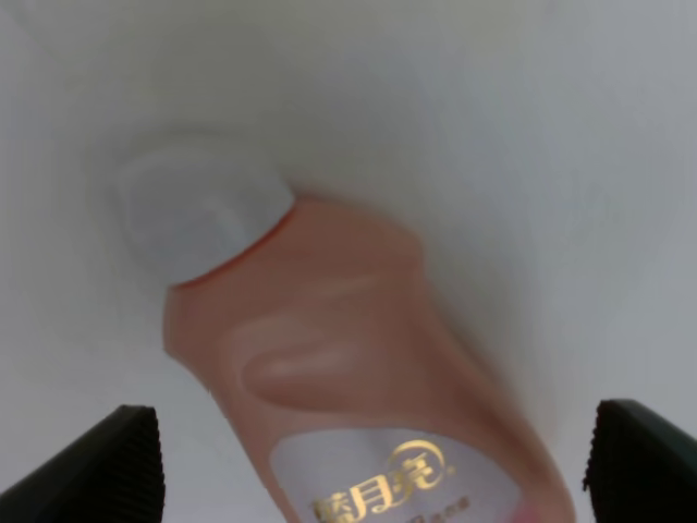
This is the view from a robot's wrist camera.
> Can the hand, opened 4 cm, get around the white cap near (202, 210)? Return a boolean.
True
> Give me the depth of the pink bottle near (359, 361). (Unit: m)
Approx. 0.122 m
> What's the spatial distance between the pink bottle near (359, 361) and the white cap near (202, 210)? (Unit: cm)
Approx. 4.0 cm
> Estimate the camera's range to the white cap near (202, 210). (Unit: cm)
Approx. 11.8 cm
